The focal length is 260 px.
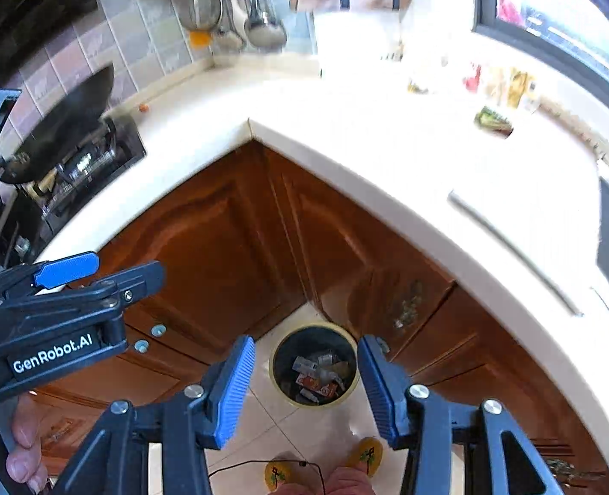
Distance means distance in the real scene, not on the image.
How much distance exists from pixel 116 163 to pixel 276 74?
358 millimetres

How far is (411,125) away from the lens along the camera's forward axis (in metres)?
0.279

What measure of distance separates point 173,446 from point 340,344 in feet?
2.358

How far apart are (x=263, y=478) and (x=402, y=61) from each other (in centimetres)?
126.7

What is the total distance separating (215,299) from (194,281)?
0.097 metres

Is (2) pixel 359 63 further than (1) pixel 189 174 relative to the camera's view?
Yes

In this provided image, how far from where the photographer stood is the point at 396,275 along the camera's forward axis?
28.7 centimetres

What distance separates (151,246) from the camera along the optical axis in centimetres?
38.1

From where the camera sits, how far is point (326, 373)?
0.765 metres

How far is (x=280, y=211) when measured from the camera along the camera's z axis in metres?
0.540

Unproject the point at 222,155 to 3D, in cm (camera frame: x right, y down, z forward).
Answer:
(-12.0, -13.7, 35.7)

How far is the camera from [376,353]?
0.096m

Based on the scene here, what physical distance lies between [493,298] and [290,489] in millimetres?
752

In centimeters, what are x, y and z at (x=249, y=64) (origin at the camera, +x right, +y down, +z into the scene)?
(-13.7, -47.1, 53.9)

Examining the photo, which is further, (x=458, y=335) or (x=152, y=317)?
(x=152, y=317)

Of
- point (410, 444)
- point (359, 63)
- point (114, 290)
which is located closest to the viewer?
point (410, 444)

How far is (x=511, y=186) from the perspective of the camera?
0.642 ft

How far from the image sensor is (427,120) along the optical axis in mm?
284

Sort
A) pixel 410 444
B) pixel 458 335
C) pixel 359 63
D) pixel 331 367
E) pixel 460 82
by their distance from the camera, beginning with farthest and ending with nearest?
pixel 331 367 → pixel 359 63 → pixel 460 82 → pixel 458 335 → pixel 410 444

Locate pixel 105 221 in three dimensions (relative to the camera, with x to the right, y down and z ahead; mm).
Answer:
(-271, -43, 282)

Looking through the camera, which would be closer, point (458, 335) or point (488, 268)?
point (488, 268)

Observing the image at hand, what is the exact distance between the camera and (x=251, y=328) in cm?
79.6

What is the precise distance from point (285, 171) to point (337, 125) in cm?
13.0
